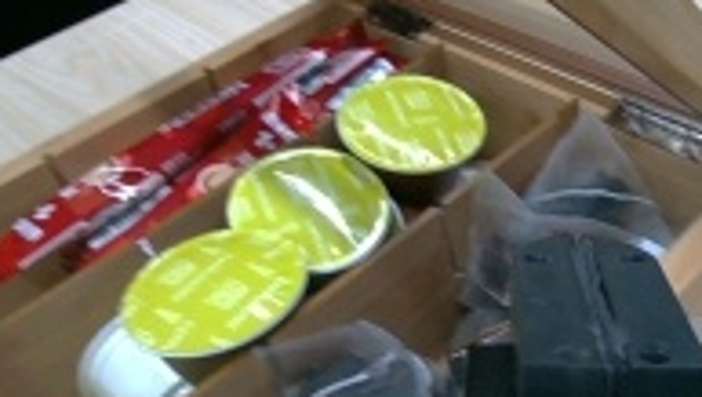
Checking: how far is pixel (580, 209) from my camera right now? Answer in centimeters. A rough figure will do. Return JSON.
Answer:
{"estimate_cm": 24}
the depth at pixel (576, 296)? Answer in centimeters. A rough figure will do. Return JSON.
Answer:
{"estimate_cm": 10}
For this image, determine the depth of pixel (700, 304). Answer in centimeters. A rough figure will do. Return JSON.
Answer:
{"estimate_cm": 22}
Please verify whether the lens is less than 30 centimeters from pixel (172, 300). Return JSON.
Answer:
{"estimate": true}
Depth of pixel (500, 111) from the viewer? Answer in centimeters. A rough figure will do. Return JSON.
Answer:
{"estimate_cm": 31}
